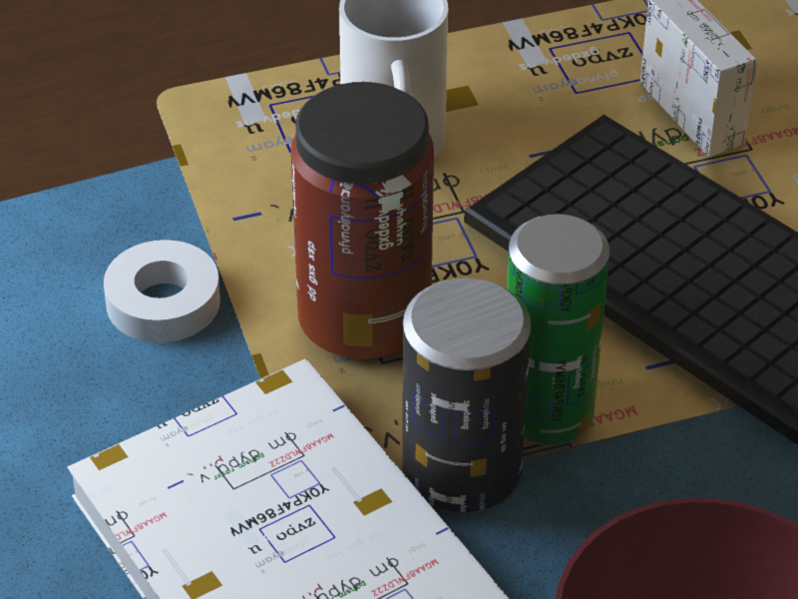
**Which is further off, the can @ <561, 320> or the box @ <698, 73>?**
the box

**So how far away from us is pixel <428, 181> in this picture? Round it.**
~121 centimetres

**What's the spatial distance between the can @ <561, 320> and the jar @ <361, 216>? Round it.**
~12 centimetres

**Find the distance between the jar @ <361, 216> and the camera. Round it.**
~120 centimetres

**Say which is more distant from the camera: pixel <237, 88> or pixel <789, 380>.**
pixel <237, 88>

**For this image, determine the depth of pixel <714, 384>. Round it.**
~127 centimetres

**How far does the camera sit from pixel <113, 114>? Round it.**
~284 centimetres

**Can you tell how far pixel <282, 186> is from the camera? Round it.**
~139 centimetres

